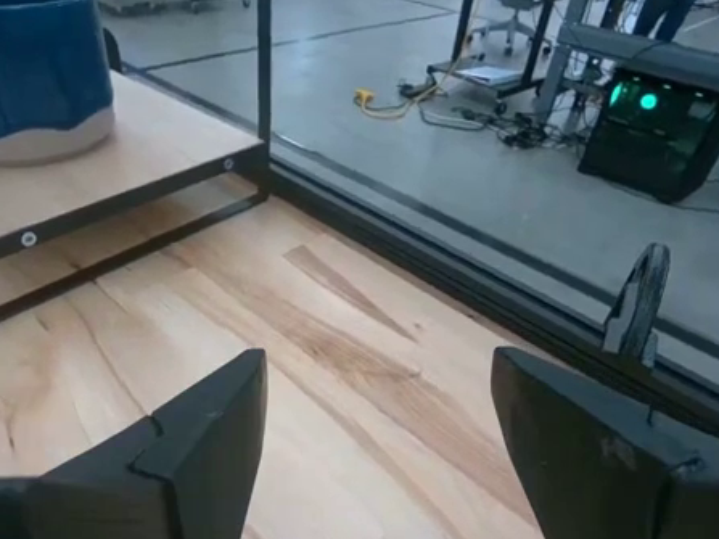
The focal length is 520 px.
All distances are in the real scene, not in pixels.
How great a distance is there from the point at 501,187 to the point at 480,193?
0.427 ft

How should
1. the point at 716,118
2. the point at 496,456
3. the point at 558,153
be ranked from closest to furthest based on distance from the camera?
the point at 496,456
the point at 716,118
the point at 558,153

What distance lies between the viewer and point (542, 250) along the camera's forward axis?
202.0 cm

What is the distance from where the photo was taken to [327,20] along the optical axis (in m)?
4.351

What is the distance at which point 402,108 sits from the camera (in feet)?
9.931

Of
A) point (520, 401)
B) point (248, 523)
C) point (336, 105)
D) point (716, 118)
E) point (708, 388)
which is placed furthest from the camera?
point (336, 105)

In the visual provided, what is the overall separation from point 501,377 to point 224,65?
11.915 ft

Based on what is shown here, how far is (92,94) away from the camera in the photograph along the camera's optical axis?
1.008ft

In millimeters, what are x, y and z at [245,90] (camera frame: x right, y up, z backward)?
(-672, 1047, -3032)

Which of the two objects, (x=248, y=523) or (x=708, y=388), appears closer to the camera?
(x=248, y=523)

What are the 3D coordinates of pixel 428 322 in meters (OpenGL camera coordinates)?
(0.038, -0.030, -0.295)

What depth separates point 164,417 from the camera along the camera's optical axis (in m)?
0.073

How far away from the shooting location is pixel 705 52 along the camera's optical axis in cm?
225.1

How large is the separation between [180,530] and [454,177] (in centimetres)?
245.3

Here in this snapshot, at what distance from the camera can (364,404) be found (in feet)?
0.801

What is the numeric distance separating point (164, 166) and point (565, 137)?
113.00 inches

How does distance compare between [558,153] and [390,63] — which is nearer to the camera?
[558,153]

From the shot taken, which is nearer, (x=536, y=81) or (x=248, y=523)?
(x=248, y=523)

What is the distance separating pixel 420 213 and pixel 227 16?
290.2 cm

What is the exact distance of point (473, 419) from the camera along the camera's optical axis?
245 millimetres

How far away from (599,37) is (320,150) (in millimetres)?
1369

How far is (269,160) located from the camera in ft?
1.217

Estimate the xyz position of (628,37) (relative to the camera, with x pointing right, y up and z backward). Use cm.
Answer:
(118.8, 102.8, -238.0)
